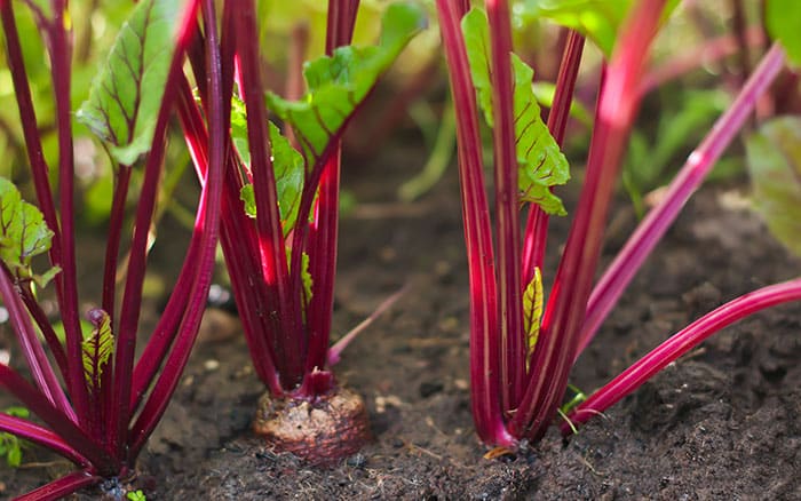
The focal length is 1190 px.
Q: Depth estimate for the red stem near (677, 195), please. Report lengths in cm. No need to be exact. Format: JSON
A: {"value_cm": 57}
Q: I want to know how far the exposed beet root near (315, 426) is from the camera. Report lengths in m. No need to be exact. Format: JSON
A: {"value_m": 0.58}
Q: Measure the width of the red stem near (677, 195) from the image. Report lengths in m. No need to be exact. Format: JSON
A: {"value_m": 0.01}
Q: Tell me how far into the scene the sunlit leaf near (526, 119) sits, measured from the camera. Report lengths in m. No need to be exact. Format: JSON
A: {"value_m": 0.52}
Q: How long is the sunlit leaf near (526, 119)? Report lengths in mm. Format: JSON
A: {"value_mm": 98}
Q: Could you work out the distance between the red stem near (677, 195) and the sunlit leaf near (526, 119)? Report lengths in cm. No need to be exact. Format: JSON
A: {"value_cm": 10}
